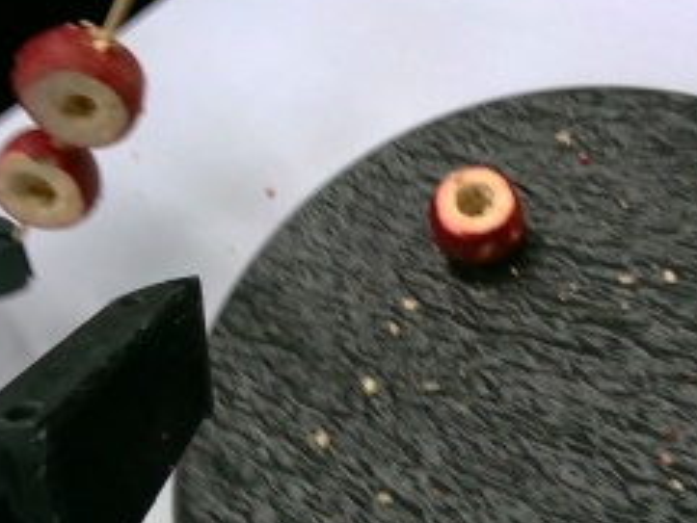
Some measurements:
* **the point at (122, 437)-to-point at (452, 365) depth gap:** 110 millimeters
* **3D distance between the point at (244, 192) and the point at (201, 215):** 23 millimeters
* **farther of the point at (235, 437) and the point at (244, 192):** the point at (244, 192)
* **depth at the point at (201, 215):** 299 millimeters
